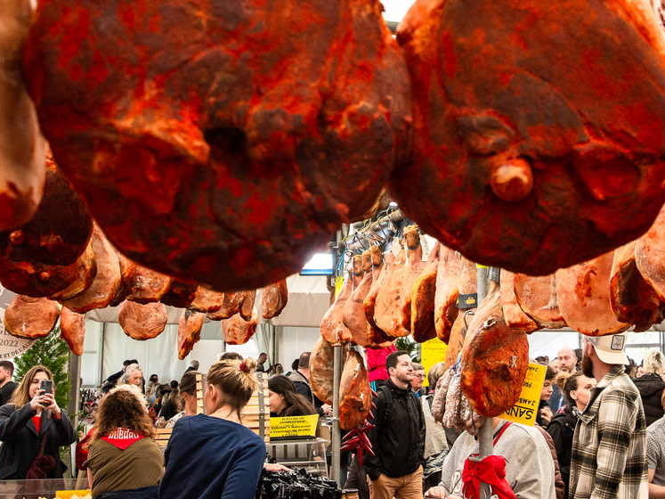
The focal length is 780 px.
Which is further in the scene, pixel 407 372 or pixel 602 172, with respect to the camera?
pixel 407 372

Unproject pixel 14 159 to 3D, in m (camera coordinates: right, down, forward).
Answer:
(-0.32, -0.09, 0.83)

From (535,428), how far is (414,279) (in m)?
1.20

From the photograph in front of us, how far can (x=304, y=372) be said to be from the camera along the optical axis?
963 cm

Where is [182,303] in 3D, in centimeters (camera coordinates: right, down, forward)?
(-58, 21, 315)

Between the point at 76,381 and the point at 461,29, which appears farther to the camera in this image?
the point at 76,381

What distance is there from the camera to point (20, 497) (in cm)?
466

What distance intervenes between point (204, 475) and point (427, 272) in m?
1.57

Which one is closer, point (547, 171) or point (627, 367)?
point (547, 171)

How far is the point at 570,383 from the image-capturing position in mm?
6471

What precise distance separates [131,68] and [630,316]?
1635 millimetres

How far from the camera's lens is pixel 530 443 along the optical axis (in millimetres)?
4470

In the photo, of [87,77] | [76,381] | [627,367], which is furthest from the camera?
[76,381]

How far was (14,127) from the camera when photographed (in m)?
0.85

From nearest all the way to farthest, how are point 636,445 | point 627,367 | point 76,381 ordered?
point 636,445, point 627,367, point 76,381

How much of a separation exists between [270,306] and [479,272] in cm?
240

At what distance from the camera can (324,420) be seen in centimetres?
830

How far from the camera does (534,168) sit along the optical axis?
36.4 inches

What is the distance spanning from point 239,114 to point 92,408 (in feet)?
33.3

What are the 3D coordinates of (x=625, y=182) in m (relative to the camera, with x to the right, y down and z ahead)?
(0.37, -0.08, 0.95)

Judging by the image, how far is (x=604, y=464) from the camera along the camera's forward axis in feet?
13.3

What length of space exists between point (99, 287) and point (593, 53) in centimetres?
212

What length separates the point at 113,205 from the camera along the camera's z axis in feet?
2.65
